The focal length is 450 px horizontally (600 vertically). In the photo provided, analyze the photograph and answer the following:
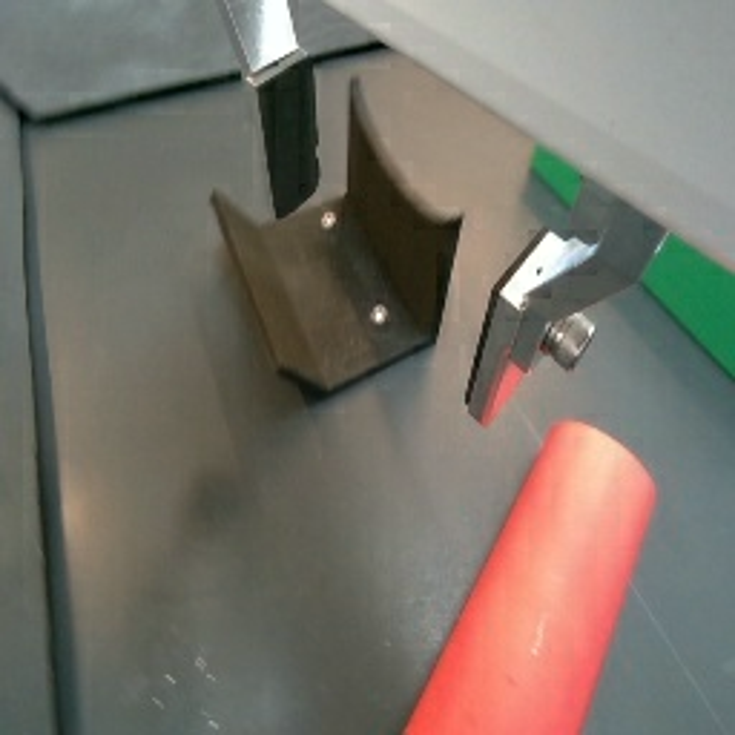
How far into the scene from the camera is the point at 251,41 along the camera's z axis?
14.7 centimetres

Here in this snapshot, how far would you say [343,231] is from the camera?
1.054 ft

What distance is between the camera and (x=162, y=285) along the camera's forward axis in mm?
298

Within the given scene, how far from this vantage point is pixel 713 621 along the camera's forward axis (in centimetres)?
21.3

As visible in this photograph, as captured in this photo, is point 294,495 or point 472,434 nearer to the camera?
point 294,495

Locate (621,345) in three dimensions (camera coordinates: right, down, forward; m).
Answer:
(0.173, -0.011, 0.293)

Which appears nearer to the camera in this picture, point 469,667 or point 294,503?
point 469,667

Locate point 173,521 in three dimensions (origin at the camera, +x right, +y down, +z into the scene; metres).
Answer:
(-0.093, 0.058, 0.224)

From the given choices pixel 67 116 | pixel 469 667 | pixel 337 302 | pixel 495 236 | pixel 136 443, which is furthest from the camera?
pixel 67 116

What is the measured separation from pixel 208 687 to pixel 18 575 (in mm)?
91

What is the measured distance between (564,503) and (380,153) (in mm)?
185

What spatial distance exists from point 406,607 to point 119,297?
23.1 cm

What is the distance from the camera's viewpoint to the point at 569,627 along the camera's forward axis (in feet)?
0.58

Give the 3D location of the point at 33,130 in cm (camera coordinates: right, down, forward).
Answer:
(-27.5, -15.0, 37.4)

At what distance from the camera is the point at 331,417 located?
10.13 inches

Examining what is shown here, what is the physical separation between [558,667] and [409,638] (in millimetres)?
64

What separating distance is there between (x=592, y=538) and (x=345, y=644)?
0.11m

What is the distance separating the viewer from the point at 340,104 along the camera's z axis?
41.5 cm

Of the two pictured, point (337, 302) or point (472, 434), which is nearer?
point (472, 434)

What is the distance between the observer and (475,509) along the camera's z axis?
0.770 ft

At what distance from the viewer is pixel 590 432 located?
0.719 feet

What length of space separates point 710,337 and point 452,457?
189 mm

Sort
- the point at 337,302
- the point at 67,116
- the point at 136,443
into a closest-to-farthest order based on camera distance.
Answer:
the point at 136,443, the point at 337,302, the point at 67,116
